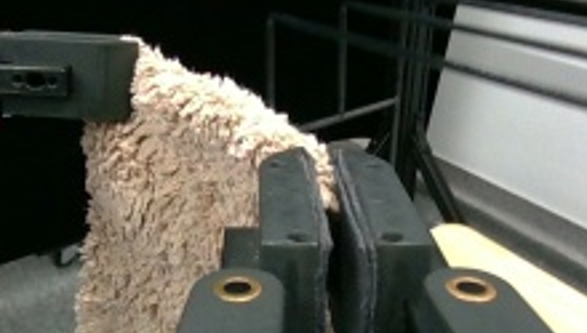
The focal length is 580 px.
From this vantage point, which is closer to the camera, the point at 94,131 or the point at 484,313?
the point at 484,313

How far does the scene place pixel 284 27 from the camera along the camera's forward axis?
1.46 m

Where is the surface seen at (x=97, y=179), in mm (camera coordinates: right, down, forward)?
(-66, 4, 191)

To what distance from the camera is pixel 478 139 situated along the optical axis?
5.740ft

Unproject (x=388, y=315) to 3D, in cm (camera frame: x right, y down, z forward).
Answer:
(1.3, 2.0, 8.0)

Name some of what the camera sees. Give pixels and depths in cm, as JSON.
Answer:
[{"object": "towel", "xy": [172, 201], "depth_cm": 17.5}]

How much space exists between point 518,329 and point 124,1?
1255mm

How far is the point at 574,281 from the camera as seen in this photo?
147.3 centimetres

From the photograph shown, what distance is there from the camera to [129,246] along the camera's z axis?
19.0 centimetres

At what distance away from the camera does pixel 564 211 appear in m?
1.58

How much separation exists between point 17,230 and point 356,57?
995mm

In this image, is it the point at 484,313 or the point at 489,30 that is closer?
the point at 484,313

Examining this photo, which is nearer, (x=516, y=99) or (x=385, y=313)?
(x=385, y=313)

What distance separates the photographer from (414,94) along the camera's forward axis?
5.010 ft

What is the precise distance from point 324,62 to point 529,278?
1103 mm

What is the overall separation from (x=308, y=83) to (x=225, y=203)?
1441 mm

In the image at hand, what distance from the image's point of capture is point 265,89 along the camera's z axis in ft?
4.95

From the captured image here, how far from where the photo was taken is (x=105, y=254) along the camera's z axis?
0.652ft
